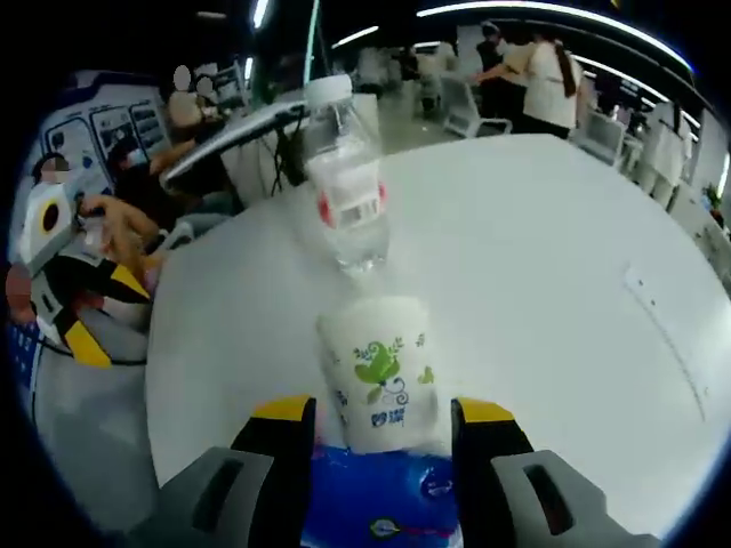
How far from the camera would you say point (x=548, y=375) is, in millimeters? 146 millimeters
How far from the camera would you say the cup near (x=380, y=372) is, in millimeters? 111 millimeters
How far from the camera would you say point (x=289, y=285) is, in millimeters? 236 millimeters
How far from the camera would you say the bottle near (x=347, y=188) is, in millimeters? 156 millimeters
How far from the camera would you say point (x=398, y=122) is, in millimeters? 2991 millimeters
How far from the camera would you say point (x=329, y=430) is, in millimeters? 145 millimeters
